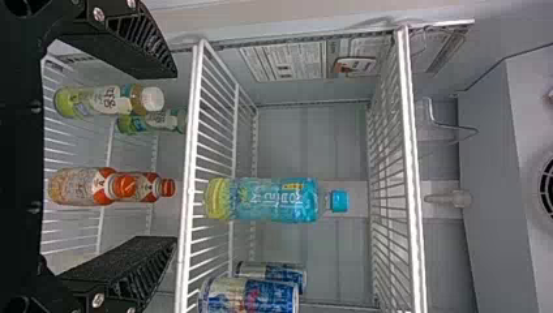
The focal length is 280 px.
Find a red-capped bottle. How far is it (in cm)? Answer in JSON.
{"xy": [81, 185], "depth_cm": 45.4}
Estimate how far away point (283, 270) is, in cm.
50.8
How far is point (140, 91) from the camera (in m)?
0.455
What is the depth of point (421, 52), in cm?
45.0
